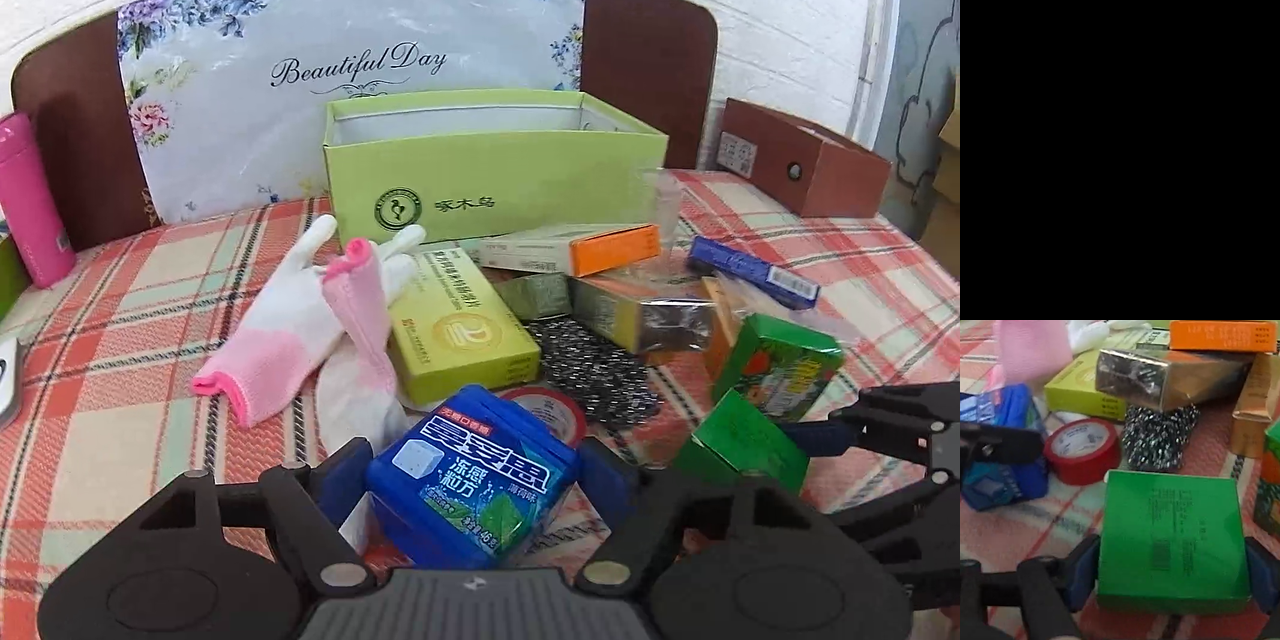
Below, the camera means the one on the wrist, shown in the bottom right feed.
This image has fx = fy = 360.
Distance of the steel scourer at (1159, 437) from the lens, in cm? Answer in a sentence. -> The steel scourer at (1159, 437) has a depth from the camera of 19.7 centimeters.
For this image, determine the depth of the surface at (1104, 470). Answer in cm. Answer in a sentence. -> Measured from the camera, the surface at (1104, 470) is 21.7 centimeters away.
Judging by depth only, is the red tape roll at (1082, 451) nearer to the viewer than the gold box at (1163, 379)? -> no
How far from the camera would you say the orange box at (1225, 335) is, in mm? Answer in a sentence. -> The orange box at (1225, 335) appears at a camera distance of 197 millimeters.
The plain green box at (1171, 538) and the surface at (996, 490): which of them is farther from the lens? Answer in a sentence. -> Between the plain green box at (1171, 538) and the surface at (996, 490), the one lying at greater depth is the surface at (996, 490).
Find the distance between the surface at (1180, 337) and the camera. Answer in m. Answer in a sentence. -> The z-distance from the camera to the surface at (1180, 337) is 0.207 meters.
